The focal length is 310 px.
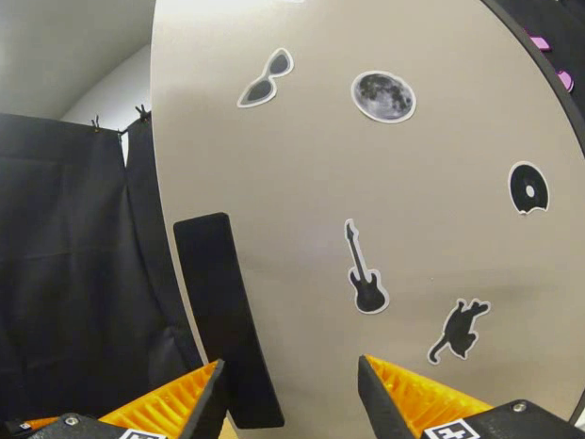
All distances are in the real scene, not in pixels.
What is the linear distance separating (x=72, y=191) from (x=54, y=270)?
0.748 ft

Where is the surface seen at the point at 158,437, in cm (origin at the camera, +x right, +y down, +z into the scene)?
(-4.3, 8.1, 6.6)

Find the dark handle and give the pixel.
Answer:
(227, 322)

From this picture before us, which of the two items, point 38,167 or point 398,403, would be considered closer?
point 398,403

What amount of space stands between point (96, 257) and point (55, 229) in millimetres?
142

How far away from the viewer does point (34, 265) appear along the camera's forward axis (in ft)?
1.819

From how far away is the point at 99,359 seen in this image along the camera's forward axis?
0.573m

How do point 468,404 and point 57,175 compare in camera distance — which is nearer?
point 468,404

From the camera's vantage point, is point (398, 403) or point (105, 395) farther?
point (105, 395)

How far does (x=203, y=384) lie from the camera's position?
0.119 meters

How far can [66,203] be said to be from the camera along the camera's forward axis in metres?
0.564

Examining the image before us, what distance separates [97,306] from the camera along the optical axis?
58.7 cm

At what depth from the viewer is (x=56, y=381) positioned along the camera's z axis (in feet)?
2.018

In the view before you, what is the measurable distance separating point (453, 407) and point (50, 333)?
950mm

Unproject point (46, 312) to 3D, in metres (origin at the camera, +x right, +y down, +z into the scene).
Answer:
(-0.668, 0.283, 0.577)

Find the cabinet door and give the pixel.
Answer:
(378, 255)

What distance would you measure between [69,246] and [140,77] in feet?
5.130

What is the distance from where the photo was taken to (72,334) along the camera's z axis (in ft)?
1.884

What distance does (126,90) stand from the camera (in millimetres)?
1575
